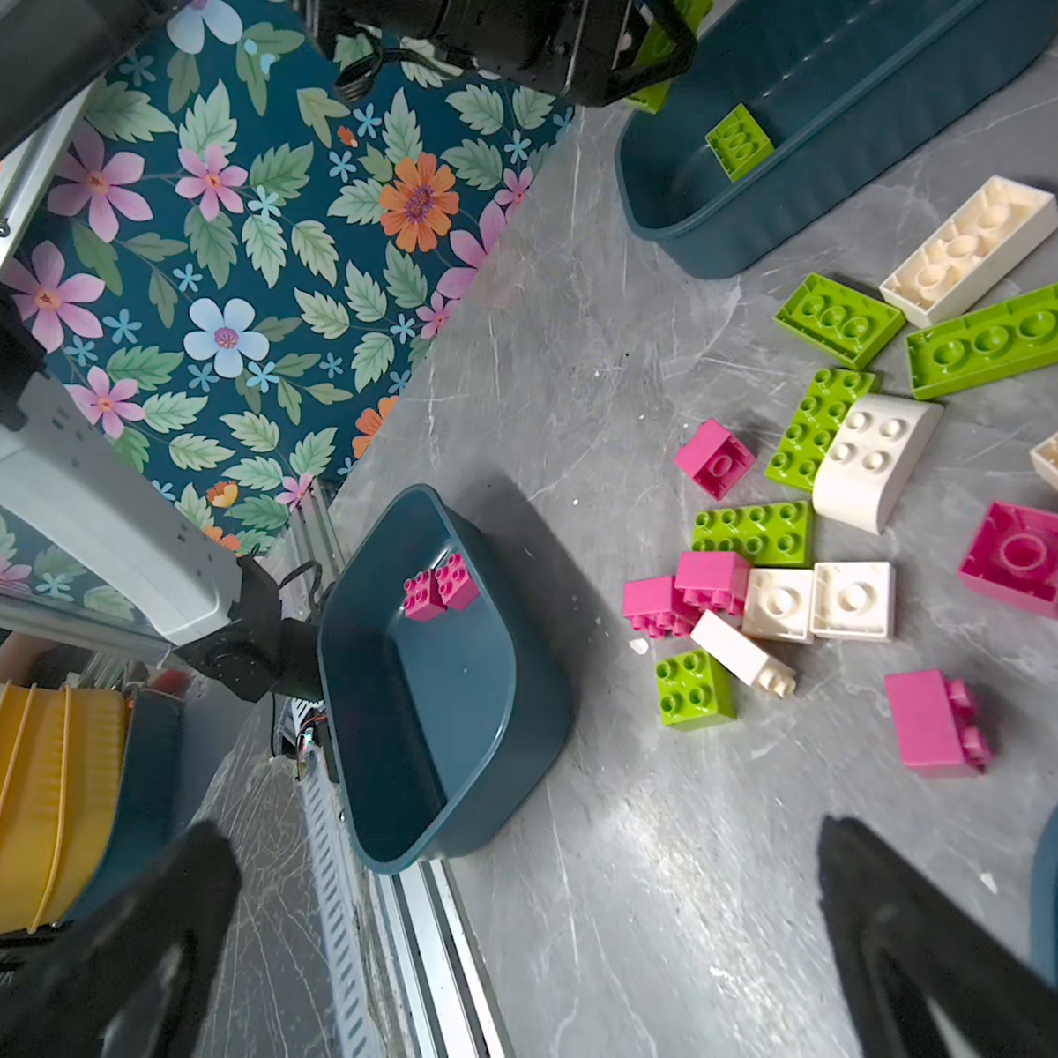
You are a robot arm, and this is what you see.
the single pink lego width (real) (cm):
3.1
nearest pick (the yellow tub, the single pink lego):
single pink lego
